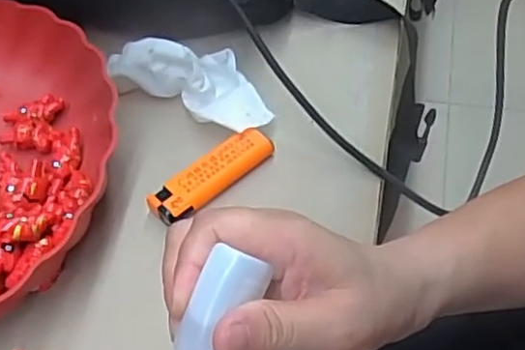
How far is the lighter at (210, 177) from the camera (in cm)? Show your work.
Edge pixels: (155, 216), (267, 137)
True span: about 8.1 cm
Span in pixels = sqrt((267 - 155)^2 + (216 - 137)^2) = 137 px
Focal length: about 630 px
Distance = focal length * true span / span in pixels = 630 * 8.1 / 137 = 37.2 cm
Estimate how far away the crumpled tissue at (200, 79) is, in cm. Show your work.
Edge pixels: (123, 46), (273, 119)
True span: about 10.7 cm
Span in pixels = sqrt((273 - 123)^2 + (119 - 46)^2) = 167 px
Distance = focal length * true span / span in pixels = 630 * 10.7 / 167 = 40.4 cm
